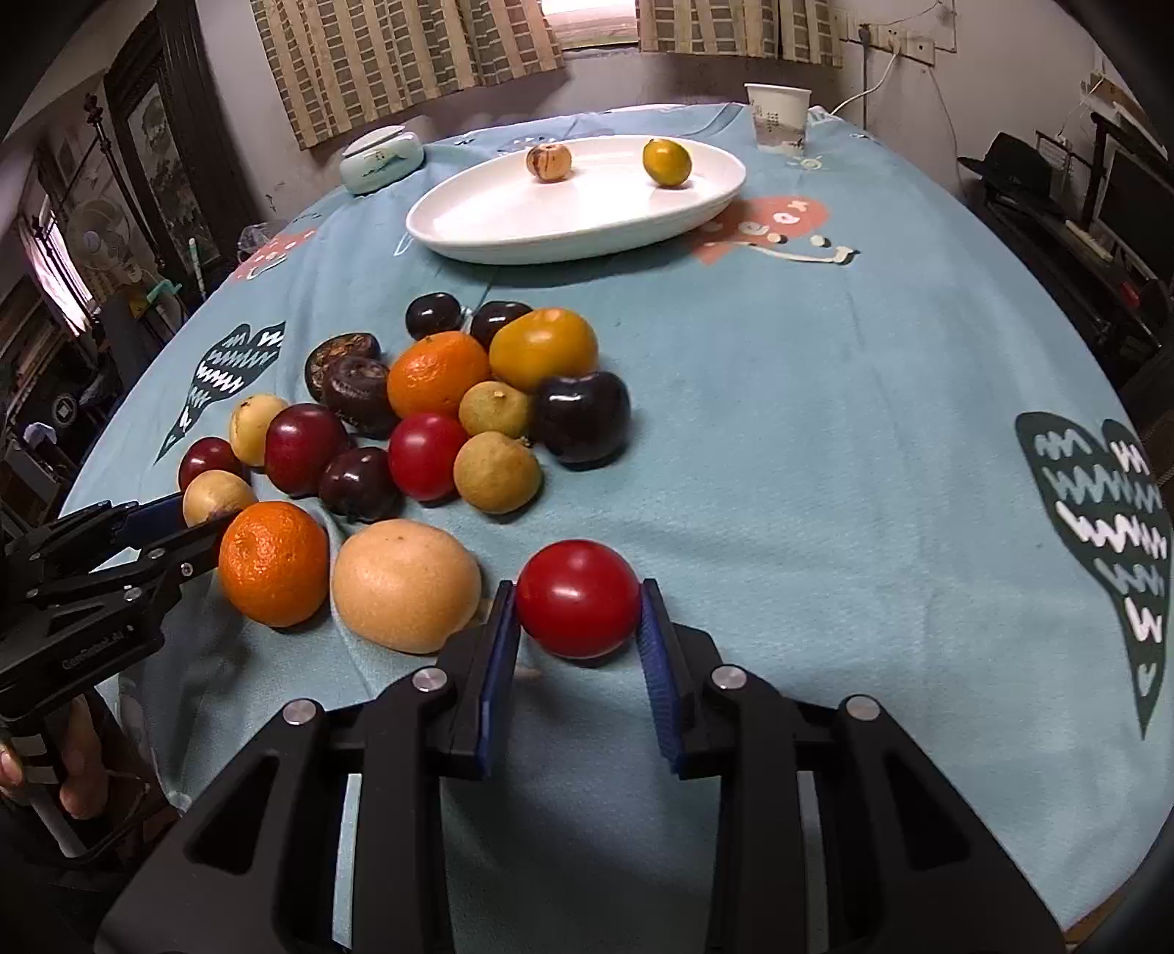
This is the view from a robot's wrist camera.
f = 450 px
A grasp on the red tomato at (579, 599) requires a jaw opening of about thirty-one millimetres.
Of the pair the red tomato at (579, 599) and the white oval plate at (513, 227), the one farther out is the white oval plate.
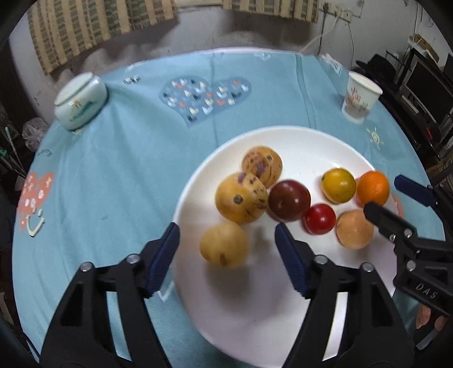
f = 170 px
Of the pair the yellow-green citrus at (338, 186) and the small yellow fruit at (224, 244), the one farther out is the yellow-green citrus.
